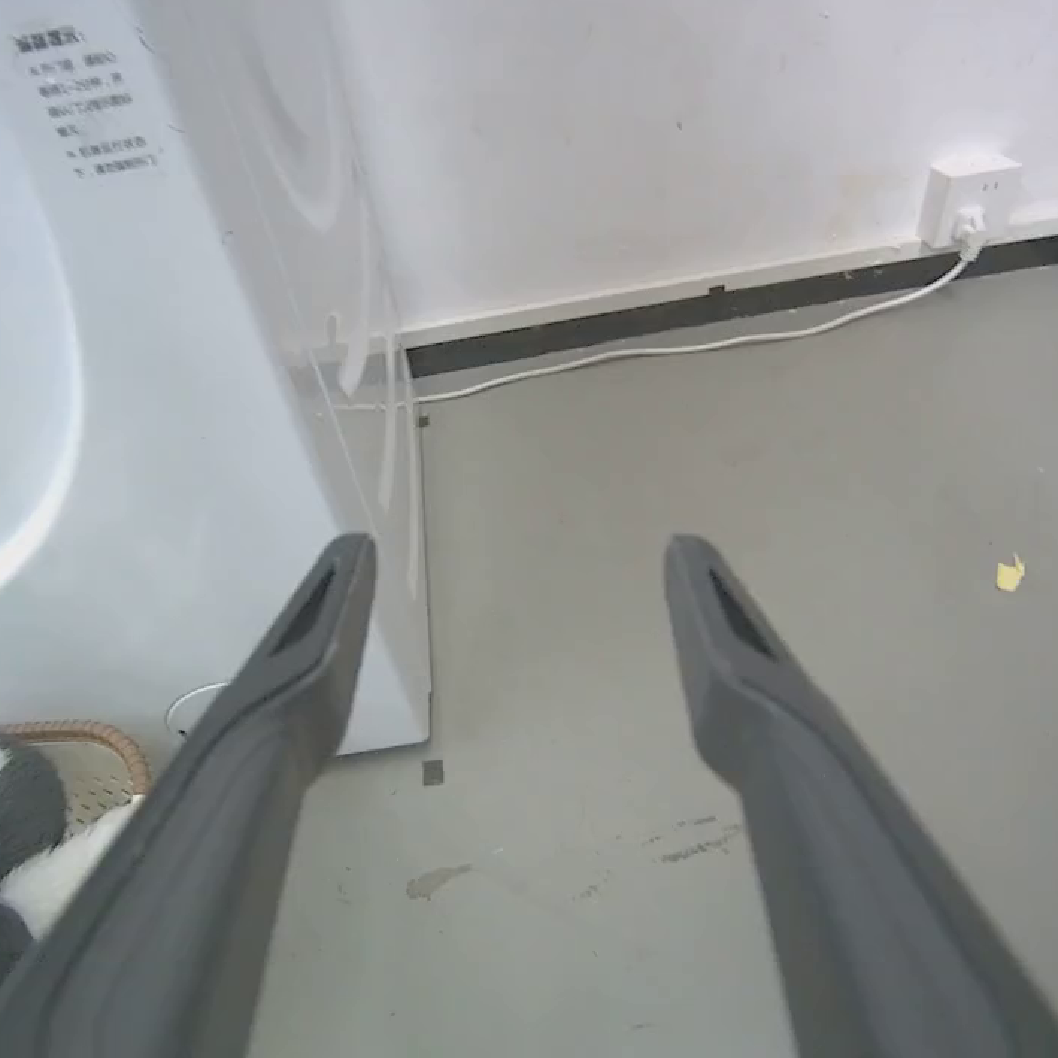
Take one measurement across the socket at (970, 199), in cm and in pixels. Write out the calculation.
Real size ≈ 12.4 cm
Endpoints: (925, 199), (1018, 199)
Apparent size = 1018 - 925 = 93 px
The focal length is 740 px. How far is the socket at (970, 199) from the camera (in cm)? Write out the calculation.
Distance from the camera = focal length × real size / apparent size = 740 × 12.4 / 93 = 98.7 cm
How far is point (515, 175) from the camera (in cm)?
83.5
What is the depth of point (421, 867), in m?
0.56
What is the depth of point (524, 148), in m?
0.82
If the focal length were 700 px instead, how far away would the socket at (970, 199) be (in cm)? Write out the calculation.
Distance from the camera = focal length × real size / apparent size = 700 × 12.4 / 93 = 93.3 cm
